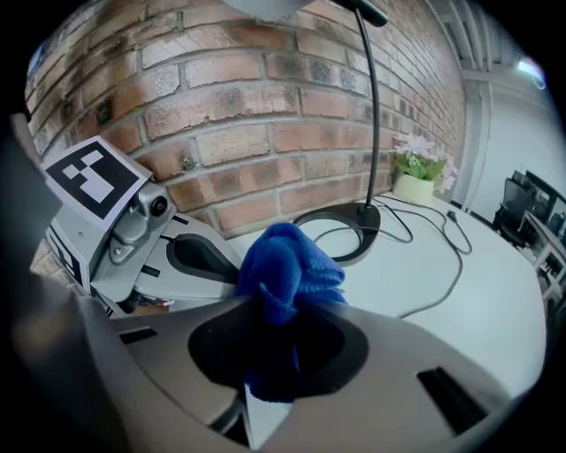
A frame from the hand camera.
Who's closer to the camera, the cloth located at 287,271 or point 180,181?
Pretty sure it's the cloth located at 287,271.
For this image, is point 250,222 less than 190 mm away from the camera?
no
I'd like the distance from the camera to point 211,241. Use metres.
Estimated at 0.131 m.
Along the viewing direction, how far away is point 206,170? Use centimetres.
It's 18.2 cm away.
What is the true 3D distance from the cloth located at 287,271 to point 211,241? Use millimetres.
Around 91 mm.
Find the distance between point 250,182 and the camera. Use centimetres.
21.9 cm from the camera.
